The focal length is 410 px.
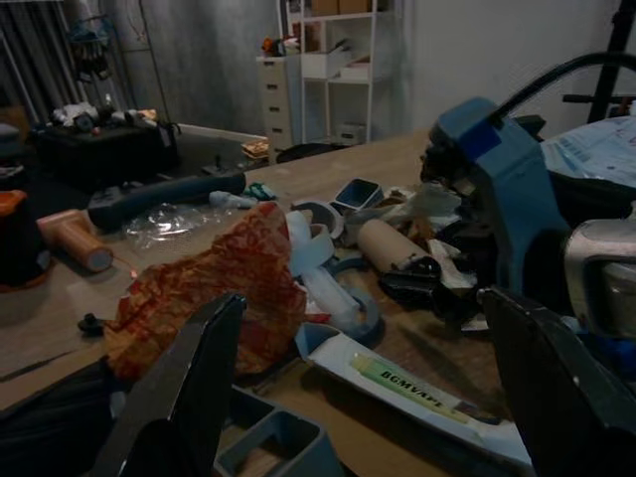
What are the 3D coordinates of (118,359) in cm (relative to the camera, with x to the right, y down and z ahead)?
(-13.8, 8.0, 27.2)

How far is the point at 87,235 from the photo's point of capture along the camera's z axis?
1.482ft

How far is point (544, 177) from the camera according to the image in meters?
0.23

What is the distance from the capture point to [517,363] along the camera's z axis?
8.9 centimetres

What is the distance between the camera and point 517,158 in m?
0.23

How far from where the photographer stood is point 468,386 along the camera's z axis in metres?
0.27

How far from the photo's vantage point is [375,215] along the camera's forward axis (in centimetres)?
42.4

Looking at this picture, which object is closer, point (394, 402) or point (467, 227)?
point (394, 402)

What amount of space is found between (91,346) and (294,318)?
0.16 meters

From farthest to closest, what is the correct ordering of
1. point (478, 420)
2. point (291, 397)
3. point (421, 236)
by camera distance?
point (421, 236), point (291, 397), point (478, 420)

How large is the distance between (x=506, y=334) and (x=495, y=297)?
0.42 inches

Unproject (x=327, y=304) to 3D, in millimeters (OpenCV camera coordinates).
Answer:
(2, 51, 320)

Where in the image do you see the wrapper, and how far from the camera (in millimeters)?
(209,289), 284 millimeters

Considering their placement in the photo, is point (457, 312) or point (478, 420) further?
point (457, 312)

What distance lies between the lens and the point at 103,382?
255 millimetres

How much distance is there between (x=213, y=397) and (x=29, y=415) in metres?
0.23

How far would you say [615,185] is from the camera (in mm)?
367

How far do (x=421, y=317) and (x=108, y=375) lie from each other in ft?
0.76
